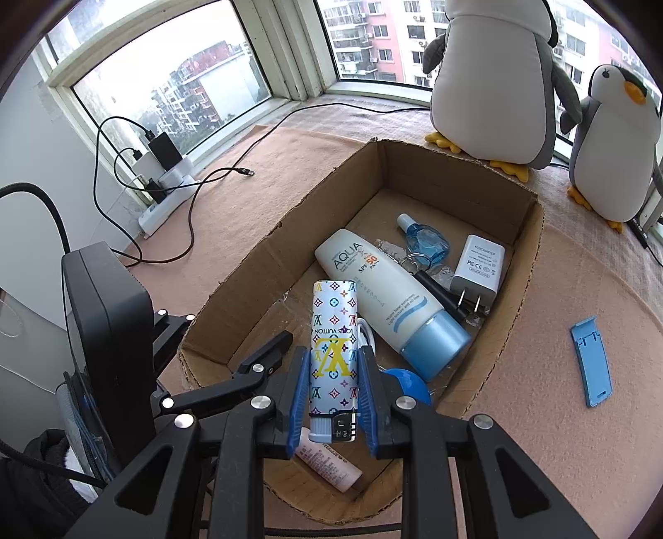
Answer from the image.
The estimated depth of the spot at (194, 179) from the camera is 0.372 m.
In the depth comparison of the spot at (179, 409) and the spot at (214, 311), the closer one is the spot at (179, 409).
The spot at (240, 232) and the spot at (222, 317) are 0.138 m apart.
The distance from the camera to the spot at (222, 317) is 0.181 m.
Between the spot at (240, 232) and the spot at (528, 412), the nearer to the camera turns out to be the spot at (528, 412).
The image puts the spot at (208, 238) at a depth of 0.298 m.
